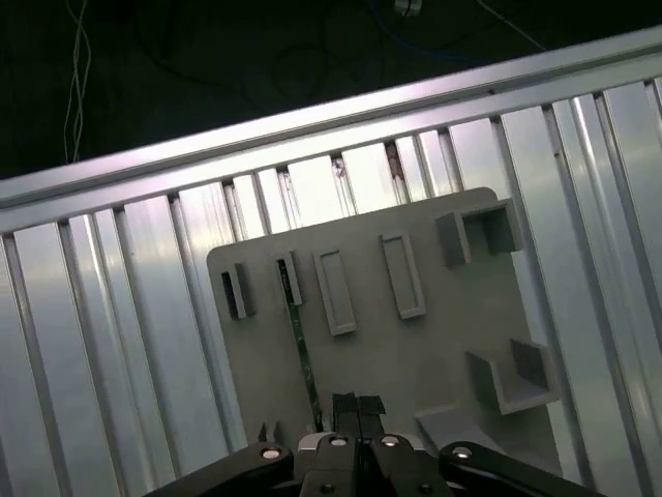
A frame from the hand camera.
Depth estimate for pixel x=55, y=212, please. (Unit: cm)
28.6 centimeters
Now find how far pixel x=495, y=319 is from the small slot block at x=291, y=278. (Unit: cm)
14.5 centimeters
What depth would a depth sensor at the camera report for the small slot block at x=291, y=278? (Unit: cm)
26.0 centimeters
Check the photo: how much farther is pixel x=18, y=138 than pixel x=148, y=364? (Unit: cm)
85.6 centimeters
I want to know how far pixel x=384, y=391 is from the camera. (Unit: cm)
28.0 centimeters
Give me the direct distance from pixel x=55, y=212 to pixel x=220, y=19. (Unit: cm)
107.3 centimeters
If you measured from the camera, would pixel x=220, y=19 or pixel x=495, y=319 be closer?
pixel x=495, y=319
